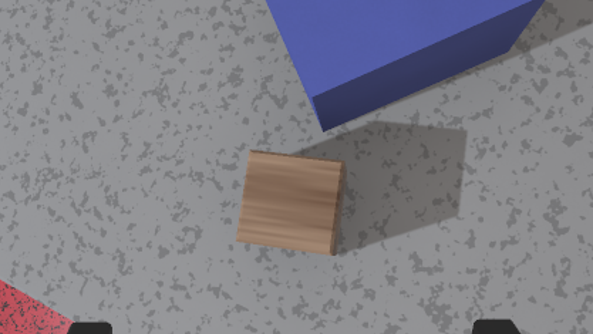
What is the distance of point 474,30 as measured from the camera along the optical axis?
0.574ft

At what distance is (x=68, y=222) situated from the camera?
9.03 inches

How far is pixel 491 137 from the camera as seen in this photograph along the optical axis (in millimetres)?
215

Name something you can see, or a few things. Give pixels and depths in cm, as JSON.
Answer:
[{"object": "block", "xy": [292, 202], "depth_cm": 18.7}]

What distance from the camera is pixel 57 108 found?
0.237 metres

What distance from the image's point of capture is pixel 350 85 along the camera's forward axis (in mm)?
178

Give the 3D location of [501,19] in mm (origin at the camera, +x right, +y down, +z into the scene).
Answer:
(61, -44, 175)

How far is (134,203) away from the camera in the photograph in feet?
0.746

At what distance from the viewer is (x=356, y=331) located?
0.691ft

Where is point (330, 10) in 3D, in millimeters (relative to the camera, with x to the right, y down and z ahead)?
(10, -48, 176)

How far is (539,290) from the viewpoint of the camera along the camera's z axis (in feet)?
0.675
